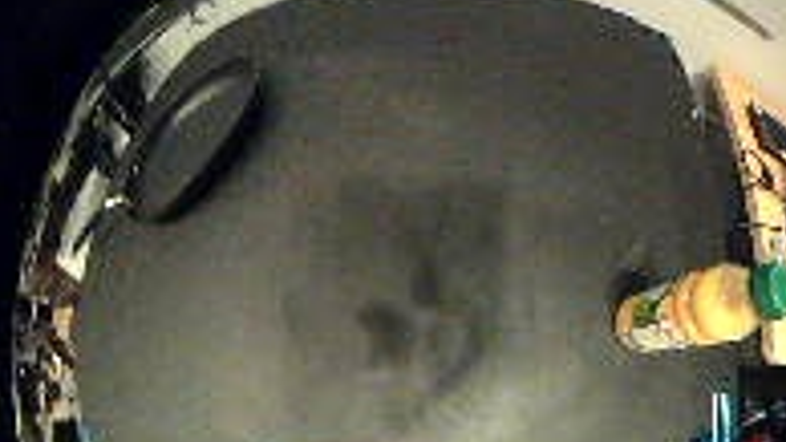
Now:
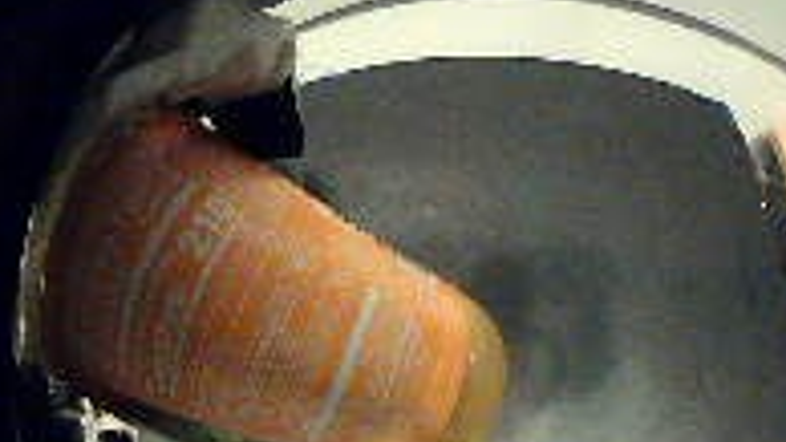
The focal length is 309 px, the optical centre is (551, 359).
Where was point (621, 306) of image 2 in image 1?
[551, 171]
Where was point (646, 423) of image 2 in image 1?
[575, 278]
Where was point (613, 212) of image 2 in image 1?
[548, 98]
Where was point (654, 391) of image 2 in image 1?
[583, 248]
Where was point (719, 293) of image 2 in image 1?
[647, 175]
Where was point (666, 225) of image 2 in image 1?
[598, 114]
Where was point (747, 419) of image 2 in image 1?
hidden
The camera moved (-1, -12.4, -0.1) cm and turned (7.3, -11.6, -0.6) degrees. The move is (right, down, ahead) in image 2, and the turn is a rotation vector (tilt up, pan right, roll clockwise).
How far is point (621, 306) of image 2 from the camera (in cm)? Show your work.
In image 1: (551, 171)
Lens distortion: too large to triangulate
Estimated depth ≈ 37.6 cm
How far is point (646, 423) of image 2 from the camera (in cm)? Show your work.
In image 1: (575, 278)
Lens distortion: small
Corrected for the turn = (575, 278) rotated by (-7.3, 11.6, 0.6) degrees = (639, 317)
Parallax in y = 317 - 423 = -106 px
Pixels from centre = 317 - 359 = -42 px
Depth = (focal length · move down - pixels from centre · move ahead) / parallax = (309 · (-12.4) - (-42) · (-0.1)) / (-106) = (-3831.6 - 4.2) / (-106) = -3835.8 / (-106) = 36.2 cm
